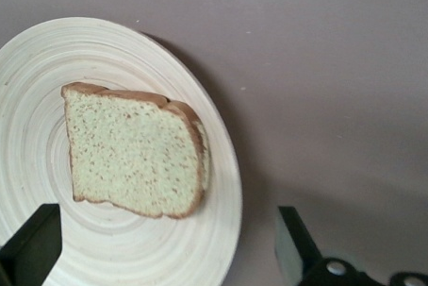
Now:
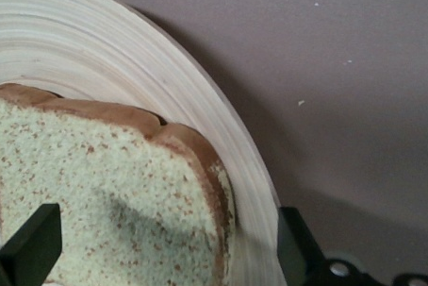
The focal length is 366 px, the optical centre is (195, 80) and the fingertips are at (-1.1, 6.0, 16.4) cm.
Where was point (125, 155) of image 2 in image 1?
[148, 118]
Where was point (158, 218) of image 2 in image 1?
[166, 152]
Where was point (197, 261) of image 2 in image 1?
[187, 174]
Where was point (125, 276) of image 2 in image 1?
[148, 190]
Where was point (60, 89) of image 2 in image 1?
[107, 84]
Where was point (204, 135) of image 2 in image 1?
[191, 107]
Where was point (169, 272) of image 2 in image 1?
[173, 183]
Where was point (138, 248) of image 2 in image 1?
[155, 171]
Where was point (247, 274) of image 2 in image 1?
[217, 190]
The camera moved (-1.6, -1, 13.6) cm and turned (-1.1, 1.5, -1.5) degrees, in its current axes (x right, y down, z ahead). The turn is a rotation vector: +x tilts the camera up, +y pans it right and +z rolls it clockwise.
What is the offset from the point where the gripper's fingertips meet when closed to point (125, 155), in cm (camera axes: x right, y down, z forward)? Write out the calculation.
Same point in image 1: (148, 118)
Lens distortion: small
With the camera's turn undone = (148, 118) rotated by (1.1, -1.5, 1.5) degrees = (137, 110)
Parallax in y = 110 − 155 = -45 px
Pixels from centre = 110 − 80 = 30 px
Depth = (focal length × move down − pixels from centre × move ahead) ÷ parallax = (366 × (-1) − 30 × 13.6) ÷ (-45) = (-366 − 408) ÷ (-45) = -774 ÷ (-45) = 17.2 cm
Right of the camera = (x − centre x) × depth ÷ focal length = (125 − 195) × 17.2 ÷ 366 = -3.3 cm
Down from the camera = (y − centre y) × depth ÷ focal length = (155 − 80) × 17.2 ÷ 366 = 3.5 cm
From the fingertips = (right, down, depth) − fingertips = (-3.3, 3.5, 17.2) − (-1.1, 6.0, 16.4) = (-2.2, -2.5, 0.8) cm
Between the fingers? no
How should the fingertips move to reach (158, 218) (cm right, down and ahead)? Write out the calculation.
Same point in image 1: (166, 152)
Lens distortion: small
With the camera's turn undone = (166, 152) rotated by (1.1, -1.5, 1.5) degrees = (155, 144)
Parallax in y = 144 − 218 = -74 px
Pixels from centre = 144 − 80 = 64 px
Depth = (focal length × move down − pixels from centre × move ahead) ÷ parallax = (366 × (-1) − 64 × 13.6) ÷ (-74) = (-366 − 870.4) ÷ (-74) = -1236.4 ÷ (-74) = 16.7 cm
Right of the camera = (x − centre x) × depth ÷ focal length = (158 − 195) × 16.7 ÷ 366 = -1.7 cm
Down from the camera = (y − centre y) × depth ÷ focal length = (218 − 80) × 16.7 ÷ 366 = 6.3 cm
From the fingertips = (right, down, depth) − fingertips = (-1.7, 6.3, 16.7) − (-1.1, 6.0, 16.4) = (-0.6, 0.3, 0.3) cm
Between the fingers? yes
